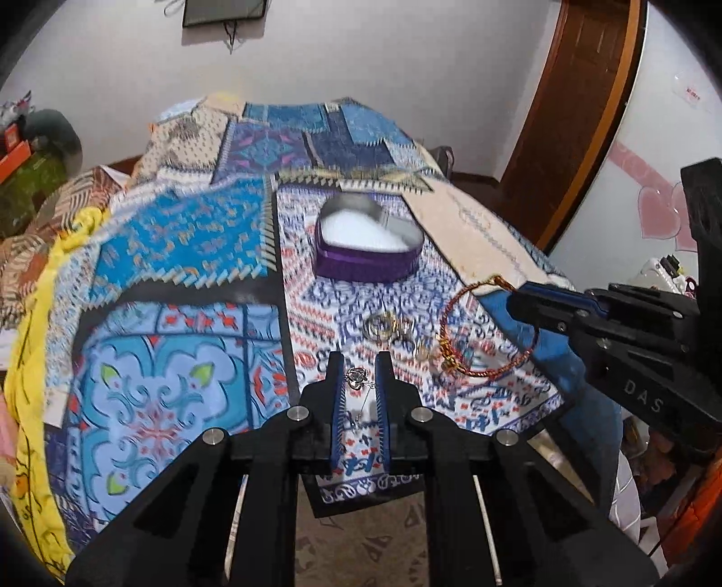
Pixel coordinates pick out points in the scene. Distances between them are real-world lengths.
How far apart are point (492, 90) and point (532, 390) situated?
2087mm

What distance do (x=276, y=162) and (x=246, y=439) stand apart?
0.544m

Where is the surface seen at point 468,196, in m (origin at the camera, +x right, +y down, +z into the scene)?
(0.187, -0.166, 0.446)

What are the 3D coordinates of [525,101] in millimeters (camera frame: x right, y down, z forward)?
(1254, -1450, 1481)

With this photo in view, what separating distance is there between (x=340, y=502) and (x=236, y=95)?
5.150ft

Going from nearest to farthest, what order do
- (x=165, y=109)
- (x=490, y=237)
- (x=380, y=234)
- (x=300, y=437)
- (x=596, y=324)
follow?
(x=300, y=437) → (x=596, y=324) → (x=380, y=234) → (x=490, y=237) → (x=165, y=109)

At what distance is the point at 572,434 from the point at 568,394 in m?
0.032

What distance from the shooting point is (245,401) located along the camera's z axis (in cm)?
14.8

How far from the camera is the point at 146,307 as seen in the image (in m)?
0.161

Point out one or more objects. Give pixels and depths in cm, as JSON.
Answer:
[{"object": "small silver pendant", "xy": [355, 377], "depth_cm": 17.0}]

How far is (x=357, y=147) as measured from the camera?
0.645m

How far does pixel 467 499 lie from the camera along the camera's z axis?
45 millimetres

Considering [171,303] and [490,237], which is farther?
[490,237]

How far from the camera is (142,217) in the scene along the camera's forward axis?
0.242 m

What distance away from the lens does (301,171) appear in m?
0.357

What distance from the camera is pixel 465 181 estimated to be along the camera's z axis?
199.6 cm

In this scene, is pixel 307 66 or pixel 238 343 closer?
pixel 238 343

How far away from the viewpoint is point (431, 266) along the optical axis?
270 millimetres
